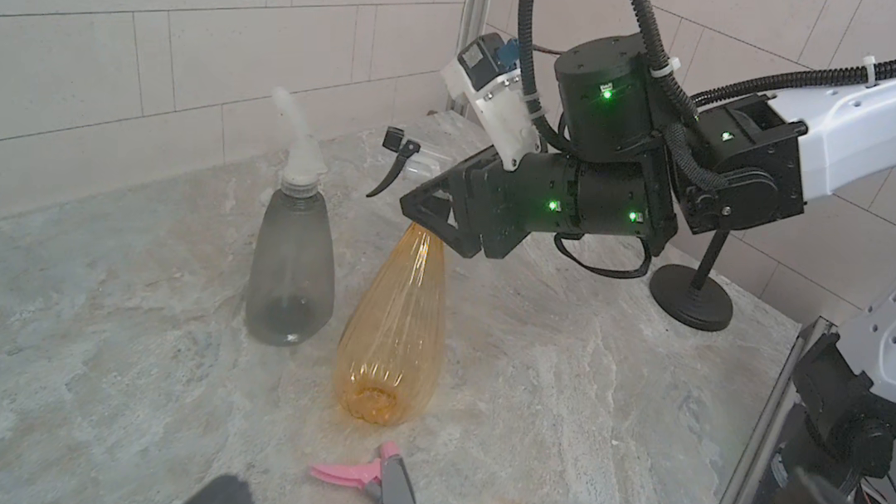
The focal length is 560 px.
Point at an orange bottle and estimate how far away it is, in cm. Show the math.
Position in the image: (393, 333)
Opposite edges: (357, 307), (444, 350)
Size in pixels = √((444 - 357)² + (350 - 307)²) = 97 px
Physical size ≈ 8.5 cm
Depth = focal length · physical size / size in pixels = 560 · 8.5 / 97 = 49.1 cm
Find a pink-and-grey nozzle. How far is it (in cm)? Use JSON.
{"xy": [387, 498], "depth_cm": 42.5}
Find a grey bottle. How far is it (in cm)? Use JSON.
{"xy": [292, 247], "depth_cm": 49.9}
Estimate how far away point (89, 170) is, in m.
0.636
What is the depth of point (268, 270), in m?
0.503
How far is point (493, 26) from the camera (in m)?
0.997
